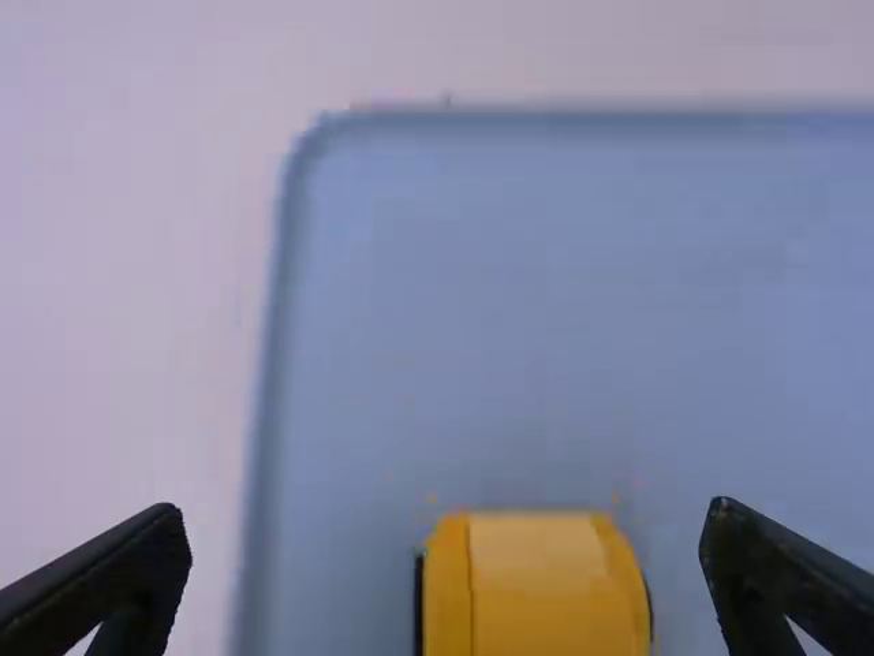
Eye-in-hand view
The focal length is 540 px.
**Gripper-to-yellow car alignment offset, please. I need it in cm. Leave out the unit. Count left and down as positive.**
[-1.8, 2.8]

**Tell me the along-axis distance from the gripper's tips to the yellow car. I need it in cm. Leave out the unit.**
1.1

